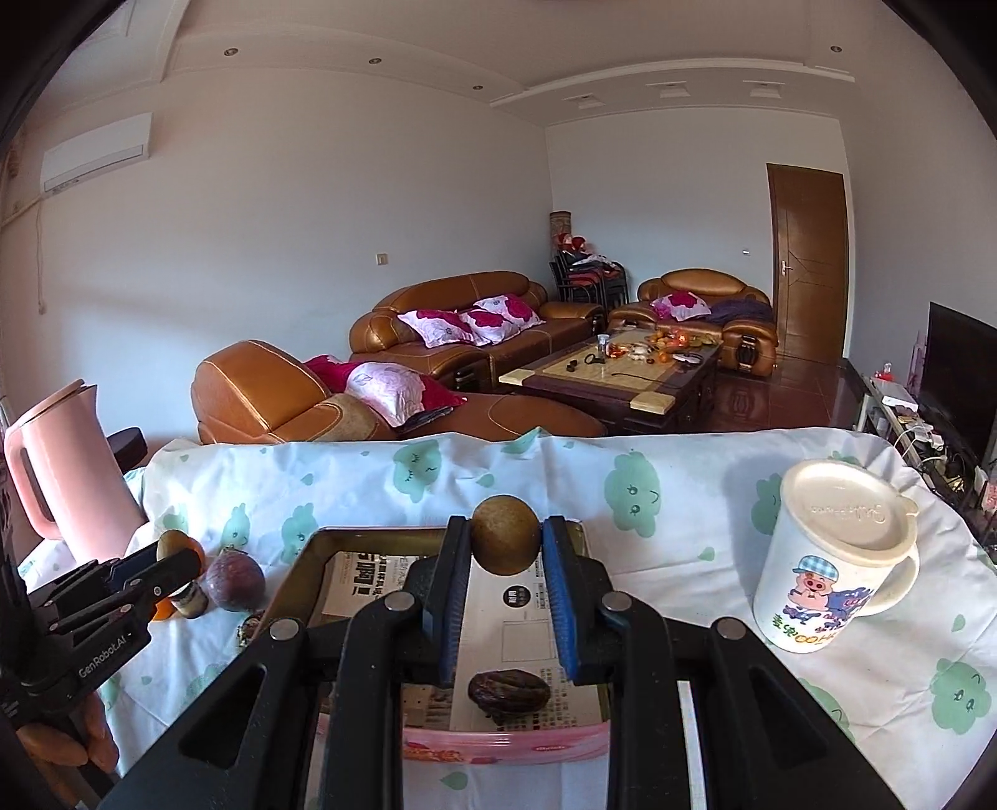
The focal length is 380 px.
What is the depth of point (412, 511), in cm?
29.4
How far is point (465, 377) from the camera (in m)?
2.203
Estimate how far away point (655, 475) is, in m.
0.276
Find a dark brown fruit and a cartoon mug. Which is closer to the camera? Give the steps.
Dark brown fruit: at (503, 524), depth ≈ 11.7 cm
Cartoon mug: at (801, 594), depth ≈ 14.6 cm
Comparison: 11.7 < 14.6
Closer to the camera: dark brown fruit
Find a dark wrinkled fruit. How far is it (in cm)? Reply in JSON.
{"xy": [503, 693], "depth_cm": 14.9}
